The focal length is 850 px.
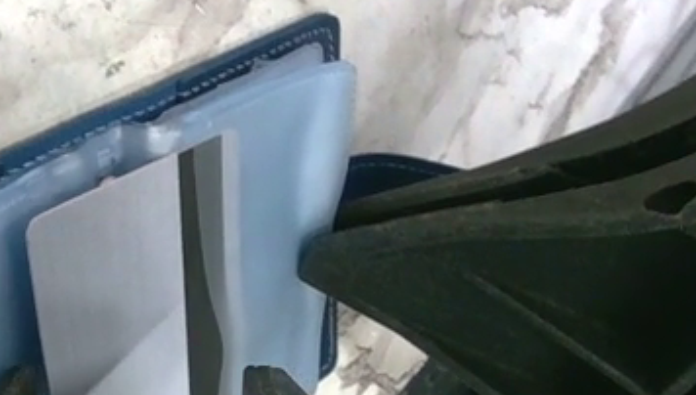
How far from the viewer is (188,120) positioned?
0.521 feet

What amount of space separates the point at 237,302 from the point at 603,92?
11.80 inches

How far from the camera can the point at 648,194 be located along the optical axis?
6.87 inches

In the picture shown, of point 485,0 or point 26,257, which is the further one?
point 485,0

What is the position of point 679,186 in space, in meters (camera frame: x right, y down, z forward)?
(0.060, -0.001, 0.173)

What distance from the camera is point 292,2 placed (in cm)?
19.5

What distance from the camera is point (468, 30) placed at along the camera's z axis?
0.929ft

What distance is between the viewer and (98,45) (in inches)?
5.75

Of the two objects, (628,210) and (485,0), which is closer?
(628,210)

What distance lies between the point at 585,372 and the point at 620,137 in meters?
0.052

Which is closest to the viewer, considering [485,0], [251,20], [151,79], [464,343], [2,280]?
[2,280]

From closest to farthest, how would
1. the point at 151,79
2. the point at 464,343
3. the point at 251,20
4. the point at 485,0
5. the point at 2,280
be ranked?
1. the point at 2,280
2. the point at 151,79
3. the point at 251,20
4. the point at 464,343
5. the point at 485,0

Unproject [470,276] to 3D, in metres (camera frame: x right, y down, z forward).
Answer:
(0.026, 0.018, 0.195)

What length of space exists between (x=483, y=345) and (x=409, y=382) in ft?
0.399

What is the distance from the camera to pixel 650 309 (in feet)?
0.617

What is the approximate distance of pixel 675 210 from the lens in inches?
6.70

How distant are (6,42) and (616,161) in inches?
5.14

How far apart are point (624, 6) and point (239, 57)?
29.4 centimetres

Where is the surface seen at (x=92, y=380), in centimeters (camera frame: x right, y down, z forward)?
(-4.6, 3.3, 14.8)

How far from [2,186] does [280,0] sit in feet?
0.276

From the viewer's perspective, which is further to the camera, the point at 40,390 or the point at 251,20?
the point at 251,20

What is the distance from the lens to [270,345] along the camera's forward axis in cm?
20.4

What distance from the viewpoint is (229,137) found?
16.7 cm
